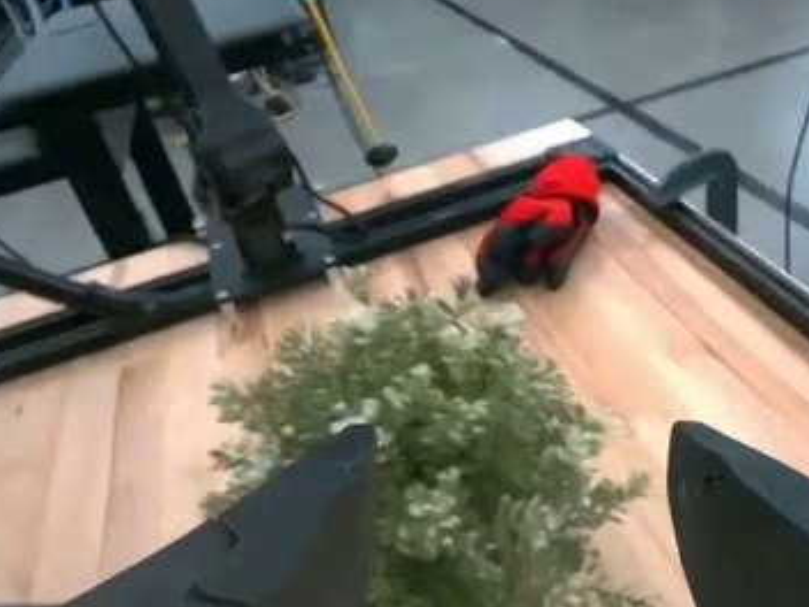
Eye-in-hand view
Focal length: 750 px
Treated as a south-up map, would the glove lie to the south of the plant?
A. no
B. yes
Answer: B. yes
With x growing to the right, is centre_x minus the glove's x less than zero?
A. yes
B. no
Answer: A. yes
With a gradient filter shading the lower part of the frame, which of the plant or the glove receives heavier shading?
A. the plant
B. the glove
Answer: A. the plant
Which side of centre, right or left, is the only one the glove is present in?
A. right
B. left
Answer: A. right
Suppose the glove and the plant were aligned directly in front of the lens, one behind the other. Which would hide the other, the plant or the glove?
A. the plant
B. the glove
Answer: A. the plant
